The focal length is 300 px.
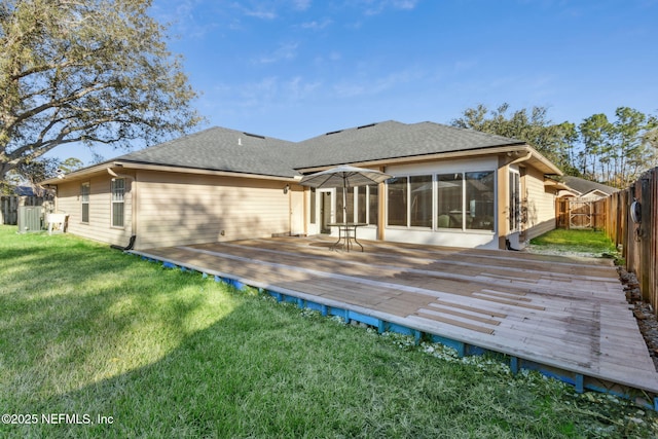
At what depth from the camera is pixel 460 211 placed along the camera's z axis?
8.42m

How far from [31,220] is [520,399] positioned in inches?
717

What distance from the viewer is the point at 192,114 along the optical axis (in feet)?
50.0

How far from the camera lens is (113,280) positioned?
5.12 metres

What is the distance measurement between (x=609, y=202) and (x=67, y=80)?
70.6 feet

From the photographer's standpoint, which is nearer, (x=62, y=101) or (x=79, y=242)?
(x=79, y=242)

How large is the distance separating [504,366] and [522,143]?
21.0 ft

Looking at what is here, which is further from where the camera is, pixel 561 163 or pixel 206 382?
pixel 561 163

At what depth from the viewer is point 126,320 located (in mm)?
3381

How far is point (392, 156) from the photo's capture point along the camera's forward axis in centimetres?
929

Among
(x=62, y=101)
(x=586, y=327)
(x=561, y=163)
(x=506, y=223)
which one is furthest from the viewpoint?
(x=561, y=163)

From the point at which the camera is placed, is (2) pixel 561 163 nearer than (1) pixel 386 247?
No

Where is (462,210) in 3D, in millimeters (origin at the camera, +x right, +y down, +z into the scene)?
(3685, -256, 8391)

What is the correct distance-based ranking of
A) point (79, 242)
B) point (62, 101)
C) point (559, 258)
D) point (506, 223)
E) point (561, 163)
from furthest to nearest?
point (561, 163)
point (62, 101)
point (79, 242)
point (506, 223)
point (559, 258)

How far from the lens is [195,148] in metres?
10.4

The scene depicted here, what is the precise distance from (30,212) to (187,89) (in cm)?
862

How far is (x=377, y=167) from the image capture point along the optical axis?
988 cm

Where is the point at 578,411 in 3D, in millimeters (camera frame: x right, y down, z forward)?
(1588, 1225, 1932)

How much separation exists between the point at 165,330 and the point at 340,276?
263 centimetres

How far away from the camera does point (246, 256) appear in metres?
7.06

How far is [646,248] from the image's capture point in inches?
143

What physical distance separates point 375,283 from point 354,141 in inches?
362

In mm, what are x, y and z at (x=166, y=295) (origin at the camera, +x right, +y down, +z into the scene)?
(-2333, 1089, 4340)
